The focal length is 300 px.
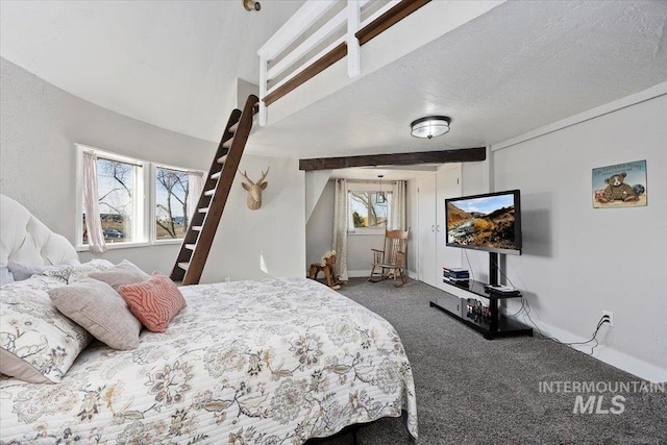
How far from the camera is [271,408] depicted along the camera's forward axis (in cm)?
125

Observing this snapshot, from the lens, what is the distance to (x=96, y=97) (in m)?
2.58

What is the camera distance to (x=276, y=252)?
436 centimetres

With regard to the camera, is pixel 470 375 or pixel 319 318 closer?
pixel 319 318

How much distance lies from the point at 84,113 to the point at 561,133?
4333 mm

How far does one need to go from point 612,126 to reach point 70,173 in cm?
445

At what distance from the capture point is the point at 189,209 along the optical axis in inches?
151

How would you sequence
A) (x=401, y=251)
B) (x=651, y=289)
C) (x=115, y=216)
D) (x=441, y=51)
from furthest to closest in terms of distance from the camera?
1. (x=401, y=251)
2. (x=115, y=216)
3. (x=651, y=289)
4. (x=441, y=51)

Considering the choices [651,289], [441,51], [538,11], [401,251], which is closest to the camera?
[538,11]

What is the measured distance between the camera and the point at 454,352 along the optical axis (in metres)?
2.63

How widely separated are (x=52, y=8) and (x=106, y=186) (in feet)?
5.18

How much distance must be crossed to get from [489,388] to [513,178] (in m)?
2.41

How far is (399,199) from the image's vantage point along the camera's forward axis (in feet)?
20.1

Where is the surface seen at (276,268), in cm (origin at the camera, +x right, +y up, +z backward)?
(-83, -67, -437)

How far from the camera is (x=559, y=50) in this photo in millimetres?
1628

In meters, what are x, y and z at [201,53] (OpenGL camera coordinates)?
(-1.12, 1.44, -2.55)

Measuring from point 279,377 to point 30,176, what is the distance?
2.32 metres

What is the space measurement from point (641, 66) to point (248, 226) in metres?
3.99

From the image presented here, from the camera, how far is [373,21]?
179 cm

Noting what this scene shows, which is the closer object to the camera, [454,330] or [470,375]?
[470,375]

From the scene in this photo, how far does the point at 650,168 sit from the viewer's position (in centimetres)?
220

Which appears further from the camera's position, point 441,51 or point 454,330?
point 454,330

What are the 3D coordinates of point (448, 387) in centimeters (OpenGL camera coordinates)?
(80, -115, -208)
